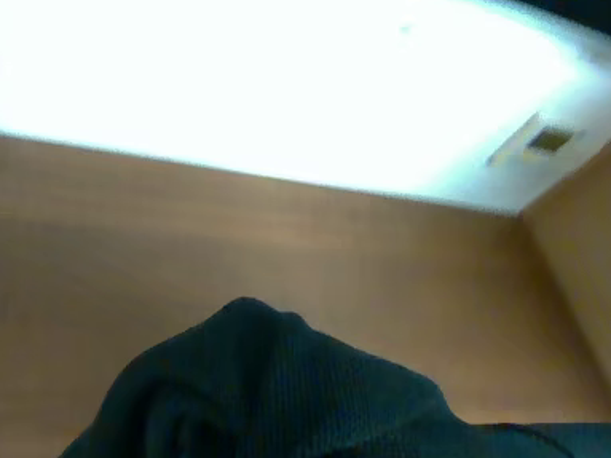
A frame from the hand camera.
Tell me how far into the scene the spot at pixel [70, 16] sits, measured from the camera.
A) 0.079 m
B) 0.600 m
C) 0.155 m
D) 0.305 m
B
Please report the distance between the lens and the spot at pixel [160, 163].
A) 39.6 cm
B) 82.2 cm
B
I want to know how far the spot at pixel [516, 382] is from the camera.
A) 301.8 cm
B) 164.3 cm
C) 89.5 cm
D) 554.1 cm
C
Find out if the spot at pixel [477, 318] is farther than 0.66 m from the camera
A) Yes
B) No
A
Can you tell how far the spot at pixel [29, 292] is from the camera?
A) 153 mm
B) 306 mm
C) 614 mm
C
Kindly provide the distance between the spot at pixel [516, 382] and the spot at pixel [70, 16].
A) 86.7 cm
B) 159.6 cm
A
